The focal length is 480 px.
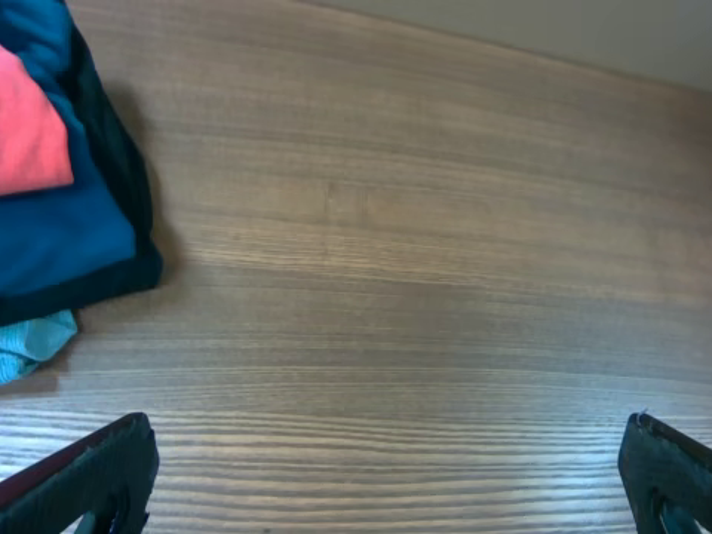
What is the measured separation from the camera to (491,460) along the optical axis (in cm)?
36.4

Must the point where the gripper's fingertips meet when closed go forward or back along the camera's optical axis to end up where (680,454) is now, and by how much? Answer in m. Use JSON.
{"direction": "back", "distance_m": 0.022}

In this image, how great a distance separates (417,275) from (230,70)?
293mm

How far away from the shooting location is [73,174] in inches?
11.79

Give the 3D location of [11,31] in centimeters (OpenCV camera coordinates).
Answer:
(-23.5, -16.1, 34.5)

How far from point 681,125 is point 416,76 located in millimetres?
401

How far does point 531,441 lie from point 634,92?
21.65 inches

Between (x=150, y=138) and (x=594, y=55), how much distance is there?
1.953 feet

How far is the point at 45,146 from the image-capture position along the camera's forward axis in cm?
26.7

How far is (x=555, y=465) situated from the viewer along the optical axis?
1.219 ft

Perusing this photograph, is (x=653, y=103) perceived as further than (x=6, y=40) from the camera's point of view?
Yes

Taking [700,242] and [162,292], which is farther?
[700,242]

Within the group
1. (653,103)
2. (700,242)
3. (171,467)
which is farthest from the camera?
(653,103)

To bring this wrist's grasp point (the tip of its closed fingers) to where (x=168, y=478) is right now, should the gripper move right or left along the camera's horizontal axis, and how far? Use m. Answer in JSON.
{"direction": "left", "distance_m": 0.127}

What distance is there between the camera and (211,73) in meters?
0.505

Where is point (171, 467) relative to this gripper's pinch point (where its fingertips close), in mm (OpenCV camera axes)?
(-126, 97, 226)

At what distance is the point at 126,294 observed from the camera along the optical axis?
1.221 feet

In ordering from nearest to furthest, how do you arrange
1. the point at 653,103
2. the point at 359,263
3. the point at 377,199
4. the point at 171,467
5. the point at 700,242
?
the point at 171,467, the point at 359,263, the point at 377,199, the point at 700,242, the point at 653,103

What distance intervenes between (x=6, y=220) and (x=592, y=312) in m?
0.464

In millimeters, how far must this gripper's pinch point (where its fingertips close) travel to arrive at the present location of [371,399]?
283

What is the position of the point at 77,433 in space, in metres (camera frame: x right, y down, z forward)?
(-0.178, 0.107, 0.321)

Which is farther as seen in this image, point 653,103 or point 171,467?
point 653,103

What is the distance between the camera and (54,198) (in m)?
0.292

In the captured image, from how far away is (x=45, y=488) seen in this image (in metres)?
0.070

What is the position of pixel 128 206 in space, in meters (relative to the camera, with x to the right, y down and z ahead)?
(-0.160, -0.043, 0.352)

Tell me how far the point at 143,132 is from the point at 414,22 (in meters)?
0.374

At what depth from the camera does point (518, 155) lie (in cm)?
54.4
